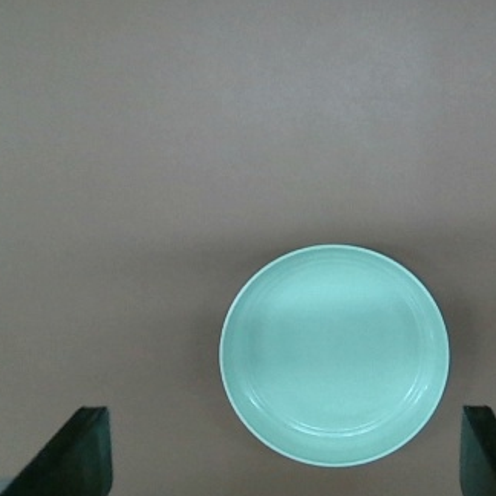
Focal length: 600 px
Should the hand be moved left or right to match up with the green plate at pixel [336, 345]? Right
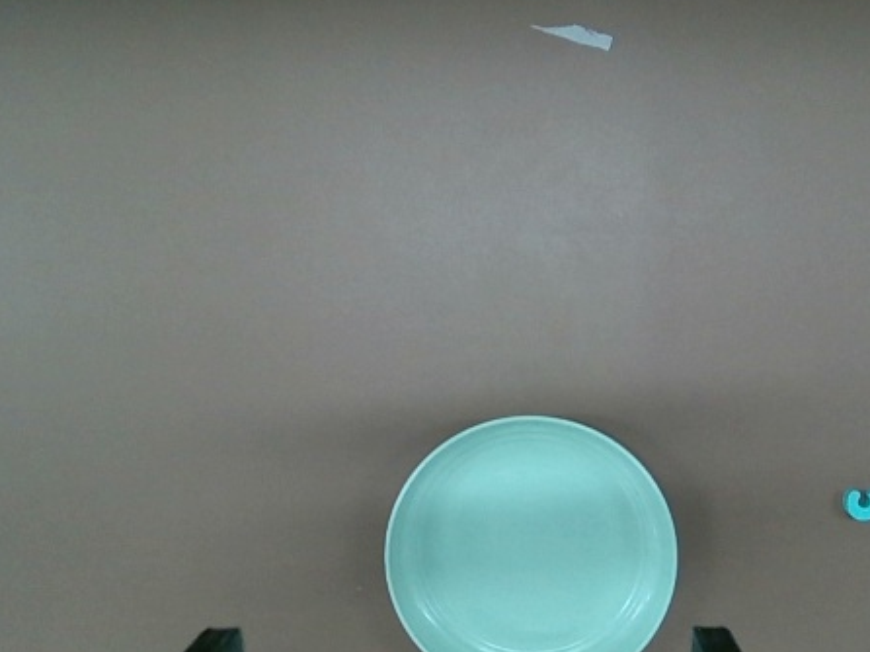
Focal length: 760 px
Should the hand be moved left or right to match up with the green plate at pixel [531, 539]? Right
